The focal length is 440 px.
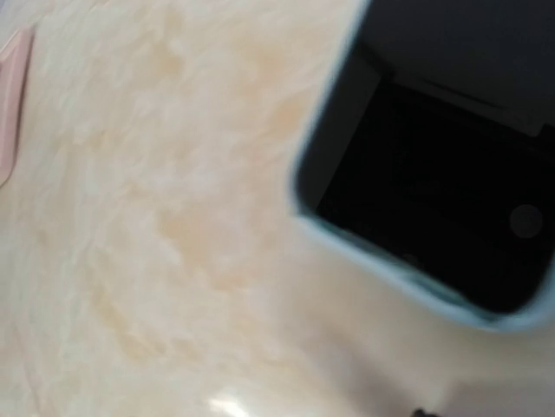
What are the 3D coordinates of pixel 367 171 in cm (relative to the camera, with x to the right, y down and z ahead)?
(2.4, -0.9, 11.0)

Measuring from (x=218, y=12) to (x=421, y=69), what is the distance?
10.8 cm

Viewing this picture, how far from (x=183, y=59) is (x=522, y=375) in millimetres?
170

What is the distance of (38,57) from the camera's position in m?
0.321

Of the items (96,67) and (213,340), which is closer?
(213,340)

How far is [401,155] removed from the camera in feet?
0.344

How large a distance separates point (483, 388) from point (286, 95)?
10.3cm

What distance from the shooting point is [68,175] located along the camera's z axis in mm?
236

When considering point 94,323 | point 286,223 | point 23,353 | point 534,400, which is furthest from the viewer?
point 23,353

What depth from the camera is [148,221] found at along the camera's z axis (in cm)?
17.7

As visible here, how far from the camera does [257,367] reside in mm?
129

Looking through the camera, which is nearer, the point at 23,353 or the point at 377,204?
the point at 377,204

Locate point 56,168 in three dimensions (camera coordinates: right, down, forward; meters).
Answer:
(-0.129, -0.024, 0.248)

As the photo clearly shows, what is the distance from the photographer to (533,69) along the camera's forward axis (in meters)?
0.084

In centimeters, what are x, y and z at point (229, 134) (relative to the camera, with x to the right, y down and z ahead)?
(-1.6, -2.7, 15.6)

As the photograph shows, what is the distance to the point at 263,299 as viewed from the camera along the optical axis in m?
0.132

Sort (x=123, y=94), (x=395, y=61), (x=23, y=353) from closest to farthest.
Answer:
(x=395, y=61) < (x=123, y=94) < (x=23, y=353)

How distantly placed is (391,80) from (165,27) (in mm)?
137

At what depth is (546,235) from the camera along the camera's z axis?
8.3 cm

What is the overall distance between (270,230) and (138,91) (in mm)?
112

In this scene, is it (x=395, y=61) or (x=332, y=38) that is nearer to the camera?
(x=395, y=61)

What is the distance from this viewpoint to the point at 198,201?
0.160 metres

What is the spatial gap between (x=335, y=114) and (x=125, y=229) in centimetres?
11.2
